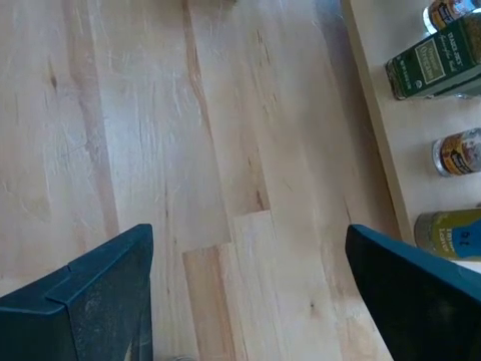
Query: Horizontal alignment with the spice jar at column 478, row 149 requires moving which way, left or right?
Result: Right
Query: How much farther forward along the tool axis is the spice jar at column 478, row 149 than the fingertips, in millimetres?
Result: 186 millimetres
